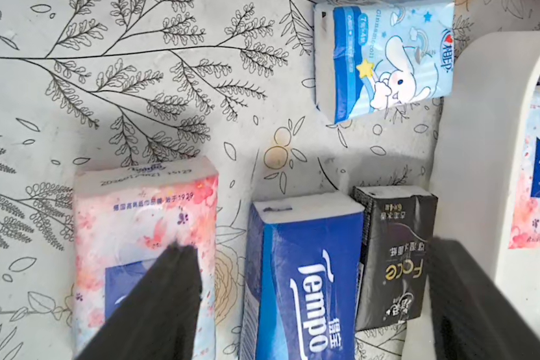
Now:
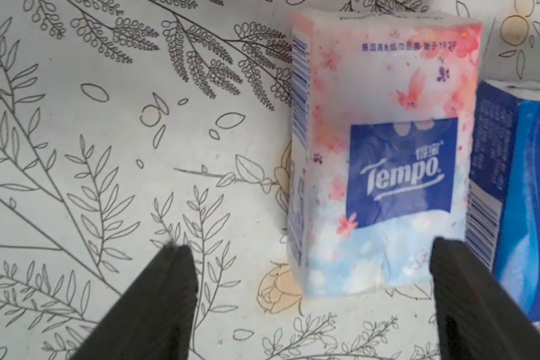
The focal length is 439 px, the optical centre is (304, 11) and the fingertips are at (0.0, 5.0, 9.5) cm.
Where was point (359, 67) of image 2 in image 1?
[111, 223]
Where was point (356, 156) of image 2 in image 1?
[111, 291]
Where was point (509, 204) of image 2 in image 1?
[264, 303]
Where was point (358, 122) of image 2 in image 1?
[111, 265]
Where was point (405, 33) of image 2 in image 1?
[151, 192]
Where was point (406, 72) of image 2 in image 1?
[151, 221]
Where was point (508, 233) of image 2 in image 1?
[264, 325]
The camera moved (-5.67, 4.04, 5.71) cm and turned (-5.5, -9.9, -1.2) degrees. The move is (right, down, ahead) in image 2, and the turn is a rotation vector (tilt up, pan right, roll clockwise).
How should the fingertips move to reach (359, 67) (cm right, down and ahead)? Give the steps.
Same point in image 1: (111, 223)
Lens distortion: small
Corrected for the turn = (111, 223) rotated by (5.5, 9.9, 1.2) degrees = (198, 160)
Parallax in x = 198 - 359 = -161 px
Pixels from centre = 198 - 304 = -106 px
Depth = (focal length * move right - pixels from centre * move ahead) / parallax = (439 * (-5.67) - (-106) * 5.71) / (-161) = (-2489.13 - (-605.26)) / (-161) = -1883.87 / (-161) = 11.7 cm
Right of the camera = (x - centre x) * depth / focal length = (359 - 304) * 11.7 / 439 = 1.5 cm
Down from the camera = (y - centre y) * depth / focal length = (67 - 11) * 11.7 / 439 = 1.5 cm
Offset = (right, down, depth) - fingertips = (1.5, 1.5, 11.7) - (0.0, 5.0, 9.5) = (1.5, -3.5, 2.2) cm
Between the fingers? no
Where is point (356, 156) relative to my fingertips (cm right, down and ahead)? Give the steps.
Same point in image 1: (111, 291)
Lens distortion: small
Corrected for the turn = (111, 291) rotated by (5.5, 9.9, 1.2) degrees = (199, 219)
Parallax in x = 199 - 356 = -157 px
Pixels from centre = 199 - 304 = -105 px
Depth = (focal length * move right - pixels from centre * move ahead) / parallax = (439 * (-5.67) - (-105) * 5.71) / (-157) = (-2489.13 - (-599.55)) / (-157) = -1889.58 / (-157) = 12.0 cm
Right of the camera ≈ 1.4 cm
Down from the camera ≈ 3.7 cm
Offset = (right, down, depth) - fingertips = (1.4, 3.7, 12.0) - (0.0, 5.0, 9.5) = (1.4, -1.3, 2.5) cm
Between the fingers? no
